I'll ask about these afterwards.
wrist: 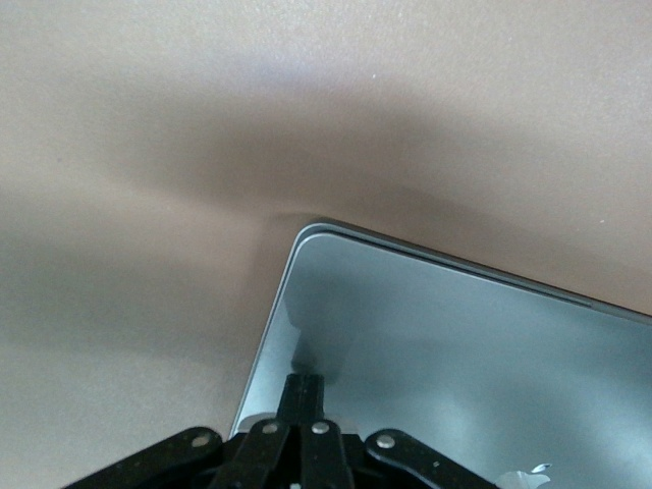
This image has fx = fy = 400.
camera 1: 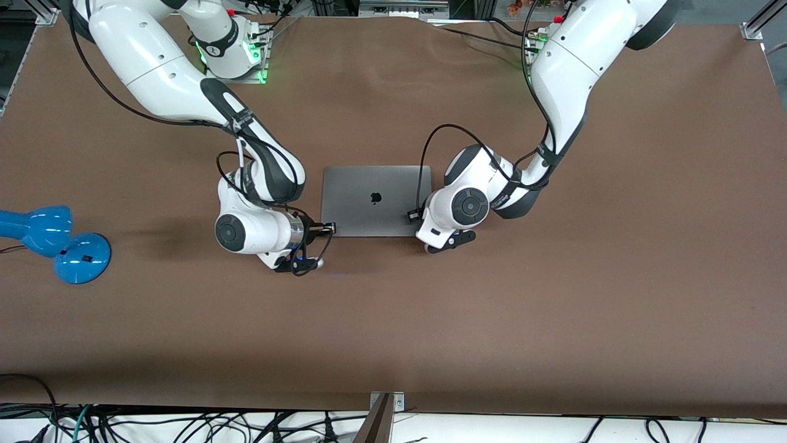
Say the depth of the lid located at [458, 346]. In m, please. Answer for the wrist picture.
0.168 m

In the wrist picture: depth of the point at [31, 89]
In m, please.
0.120 m

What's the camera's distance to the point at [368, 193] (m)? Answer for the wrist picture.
0.142 m

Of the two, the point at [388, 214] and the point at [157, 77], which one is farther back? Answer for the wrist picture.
the point at [388, 214]

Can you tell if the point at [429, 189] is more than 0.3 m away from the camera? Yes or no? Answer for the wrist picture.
no

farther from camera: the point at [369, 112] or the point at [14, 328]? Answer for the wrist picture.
the point at [14, 328]

